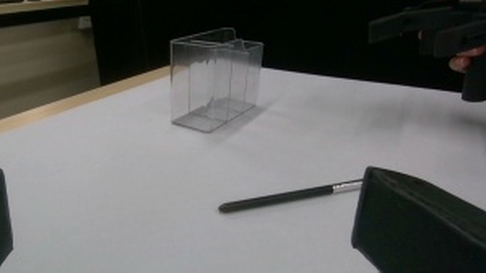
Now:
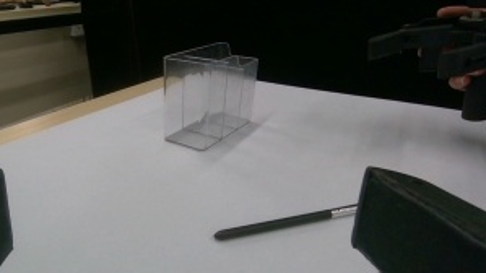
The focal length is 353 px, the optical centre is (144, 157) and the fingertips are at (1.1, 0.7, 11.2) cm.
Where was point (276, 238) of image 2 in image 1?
[279, 211]
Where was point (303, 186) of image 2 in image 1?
[306, 164]
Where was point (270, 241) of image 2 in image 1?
[273, 213]
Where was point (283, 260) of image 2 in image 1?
[286, 231]
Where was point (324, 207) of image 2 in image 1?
[326, 182]
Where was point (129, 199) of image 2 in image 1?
[136, 177]
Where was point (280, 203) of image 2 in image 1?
[283, 180]
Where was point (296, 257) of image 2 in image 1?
[298, 228]
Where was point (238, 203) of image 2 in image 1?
[242, 180]
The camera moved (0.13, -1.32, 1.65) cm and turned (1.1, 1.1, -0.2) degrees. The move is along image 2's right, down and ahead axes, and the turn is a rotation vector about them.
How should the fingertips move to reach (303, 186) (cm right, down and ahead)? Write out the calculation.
In image 1: (306, 164)
Lens distortion: small
With the camera's turn undone = (306, 164) rotated by (-1.1, -1.1, 0.2) degrees = (298, 171)
Shift in y = 171 − 186 = -15 px
Pixels from centre = 171 − 157 = 14 px
Depth = (focal length × move down − pixels from centre × move ahead) ÷ shift = (353 × (-1.32) − 14 × 1.65) ÷ (-15) = (-465.96 − 23.1) ÷ (-15) = -489.06 ÷ (-15) = 32.6 cm
Right of the camera = (x − centre x) × depth ÷ focal length = (303 − 144) × 32.6 ÷ 353 = 14.7 cm
Down from the camera = (y − centre y) × depth ÷ focal length = (186 − 157) × 32.6 ÷ 353 = 2.7 cm
From the fingertips = (right, down, depth) − fingertips = (14.7, 2.7, 32.6) − (1.1, 0.7, 11.2) = (13.6, 2.0, 21.4) cm
If I closed now, would that point be between the fingertips? no
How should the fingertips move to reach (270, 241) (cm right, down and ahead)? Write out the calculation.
In image 1: (273, 213)
Lens distortion: small
With the camera's turn undone = (273, 213) rotated by (-1.1, -1.1, 0.2) degrees = (266, 220)
Shift in y = 220 − 241 = -21 px
Pixels from centre = 220 − 157 = 63 px
Depth = (focal length × move down − pixels from centre × move ahead) ÷ shift = (353 × (-1.32) − 63 × 1.65) ÷ (-21) = (-465.96 − 103.95) ÷ (-21) = -569.91 ÷ (-21) = 27.1 cm
Right of the camera = (x − centre x) × depth ÷ focal length = (270 − 144) × 27.1 ÷ 353 = 9.7 cm
Down from the camera = (y − centre y) × depth ÷ focal length = (241 − 157) × 27.1 ÷ 353 = 6.4 cm
From the fingertips = (right, down, depth) − fingertips = (9.7, 6.4, 27.1) − (1.1, 0.7, 11.2) = (8.6, 5.7, 15.9) cm
If I closed now, would that point be between the fingertips? no
